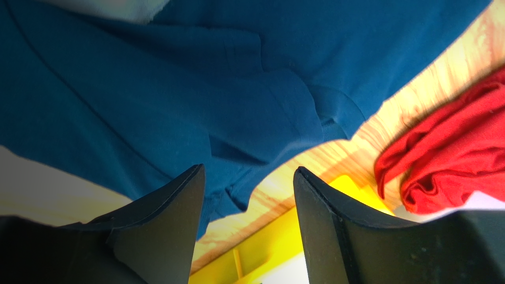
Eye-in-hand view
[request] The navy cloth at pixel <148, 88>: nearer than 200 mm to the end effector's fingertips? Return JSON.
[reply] {"value": true}
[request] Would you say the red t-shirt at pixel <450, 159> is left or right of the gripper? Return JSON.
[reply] {"value": "right"}
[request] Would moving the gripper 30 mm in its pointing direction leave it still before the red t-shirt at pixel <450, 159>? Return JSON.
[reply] {"value": true}
